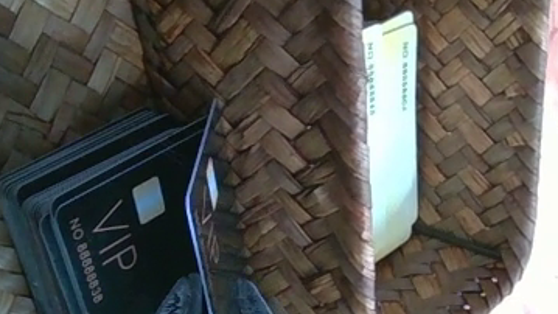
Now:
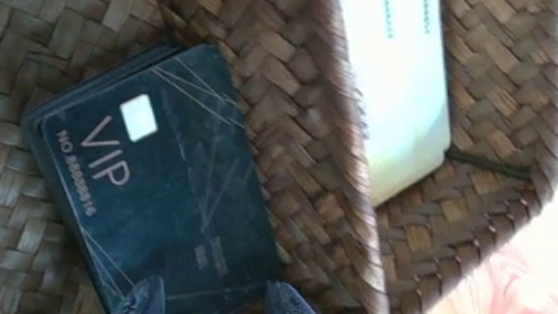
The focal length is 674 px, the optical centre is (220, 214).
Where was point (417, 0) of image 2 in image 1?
[397, 78]
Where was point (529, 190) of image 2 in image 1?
[499, 268]
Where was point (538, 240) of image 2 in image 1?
hidden
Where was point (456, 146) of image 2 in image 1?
[423, 221]
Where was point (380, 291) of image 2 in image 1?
out of view
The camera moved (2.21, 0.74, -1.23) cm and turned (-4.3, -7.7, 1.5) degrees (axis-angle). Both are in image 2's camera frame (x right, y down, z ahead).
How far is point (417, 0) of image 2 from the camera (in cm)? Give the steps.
Same point in image 1: (397, 78)
Lens distortion: small
With the camera's turn undone = (397, 78) rotated by (4.3, 7.7, -1.5) degrees = (498, 11)
Shift in x = 498 - 417 = 81 px
Pixels from centre = 498 - 220 = 278 px
Depth = (focal length × move right - pixels from centre × move ahead) / shift = (674 × 2.21 - 278 × (-1.23)) / 81 = (1489.54 - (-341.94)) / 81 = 1831.48 / 81 = 22.6 cm
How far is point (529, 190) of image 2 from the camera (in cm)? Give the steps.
Same point in image 1: (499, 268)
Lens distortion: small
With the camera's turn undone = (499, 268) rotated by (4.3, 7.7, -1.5) degrees = (612, 210)
Shift in x = 612 - 529 = 83 px
Pixels from centre = 612 - 220 = 392 px
Depth = (focal length × move right - pixels from centre × move ahead) / shift = (674 × 2.21 - 392 × (-1.23)) / 83 = (1489.54 - (-482.16)) / 83 = 1971.7 / 83 = 23.8 cm
